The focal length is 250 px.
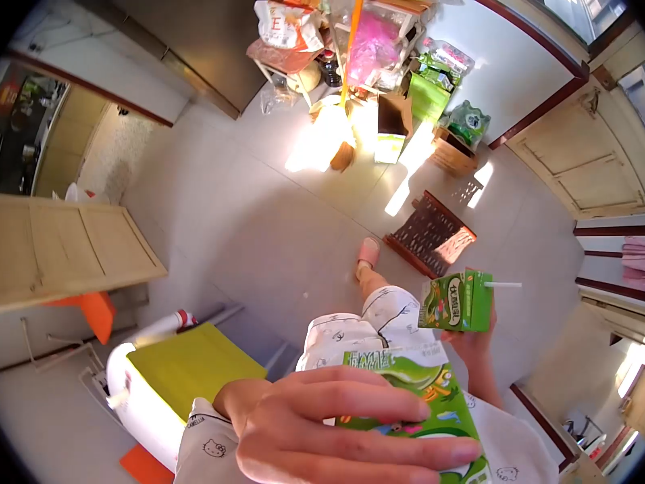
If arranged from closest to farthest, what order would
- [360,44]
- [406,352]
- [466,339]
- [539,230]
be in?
[406,352] < [466,339] < [360,44] < [539,230]

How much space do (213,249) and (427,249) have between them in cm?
127.1

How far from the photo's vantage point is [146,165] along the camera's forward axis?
5.198 feet

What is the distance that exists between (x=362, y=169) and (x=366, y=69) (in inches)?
22.84

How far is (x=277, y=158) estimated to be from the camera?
1406 millimetres

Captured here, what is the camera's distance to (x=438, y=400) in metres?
0.09

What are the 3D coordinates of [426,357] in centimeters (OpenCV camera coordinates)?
(6.1, 6.9, 12.6)

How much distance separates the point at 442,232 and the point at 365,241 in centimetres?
41.2

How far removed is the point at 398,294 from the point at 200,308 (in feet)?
4.53

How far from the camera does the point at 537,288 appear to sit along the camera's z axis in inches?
37.61

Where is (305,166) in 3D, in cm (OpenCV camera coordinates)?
(-9.9, -42.9, 135.2)

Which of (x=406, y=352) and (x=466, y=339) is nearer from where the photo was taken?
(x=406, y=352)

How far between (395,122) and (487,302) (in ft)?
3.50

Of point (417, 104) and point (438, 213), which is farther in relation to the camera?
point (417, 104)

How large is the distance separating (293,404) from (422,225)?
980 millimetres

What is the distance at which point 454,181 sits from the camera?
117.1 cm

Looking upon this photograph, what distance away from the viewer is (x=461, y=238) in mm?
929

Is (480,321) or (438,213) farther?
(438,213)

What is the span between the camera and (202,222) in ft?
5.09

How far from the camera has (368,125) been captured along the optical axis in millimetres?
1209

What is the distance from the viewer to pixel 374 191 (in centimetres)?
126.3

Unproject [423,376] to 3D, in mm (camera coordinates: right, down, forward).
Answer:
(55, 73, 113)

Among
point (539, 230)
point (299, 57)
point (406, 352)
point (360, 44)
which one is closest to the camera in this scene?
point (406, 352)
